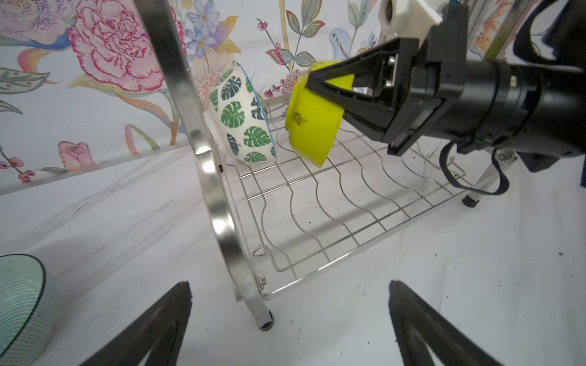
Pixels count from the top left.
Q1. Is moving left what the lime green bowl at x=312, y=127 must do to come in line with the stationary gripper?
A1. yes

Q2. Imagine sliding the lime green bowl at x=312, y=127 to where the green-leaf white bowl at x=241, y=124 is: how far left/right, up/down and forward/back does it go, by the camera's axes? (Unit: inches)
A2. 2.8 left, 0.2 up, 0.4 forward

